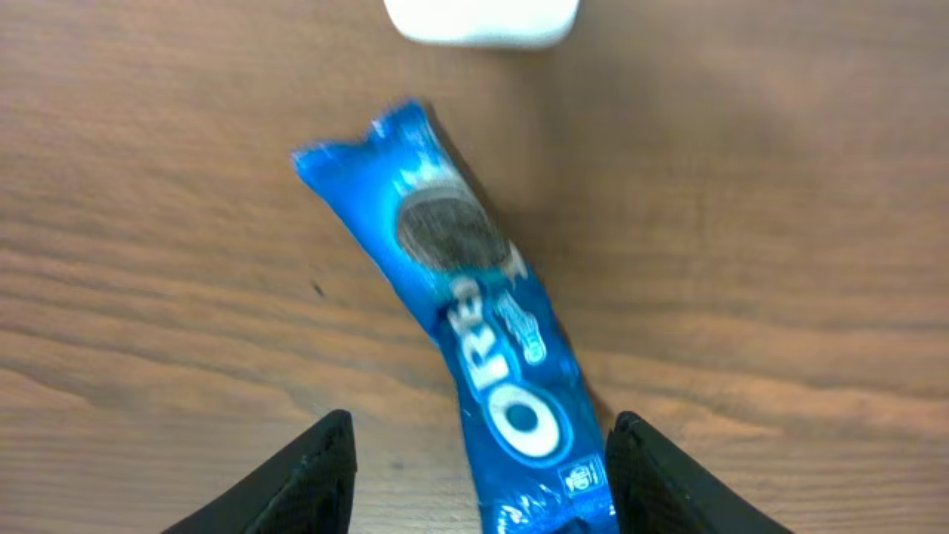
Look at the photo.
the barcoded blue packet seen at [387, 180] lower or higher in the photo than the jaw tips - higher
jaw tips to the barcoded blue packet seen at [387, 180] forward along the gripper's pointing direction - 11.1 cm
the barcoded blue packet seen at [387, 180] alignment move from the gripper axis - left: 3.4 cm / up: 2.1 cm
